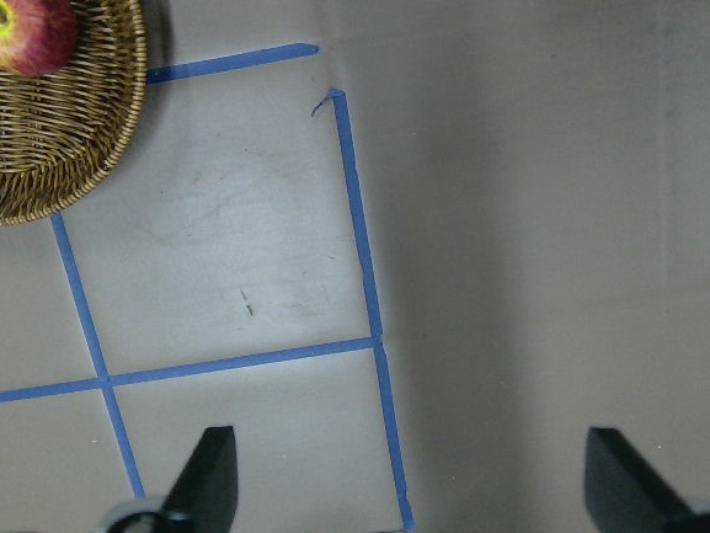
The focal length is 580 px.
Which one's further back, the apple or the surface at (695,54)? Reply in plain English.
The more distant is the surface at (695,54).

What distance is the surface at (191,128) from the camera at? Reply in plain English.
Roughly 17.2 inches from the viewpoint.

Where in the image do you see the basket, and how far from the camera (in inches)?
(79,158), 17.1 inches

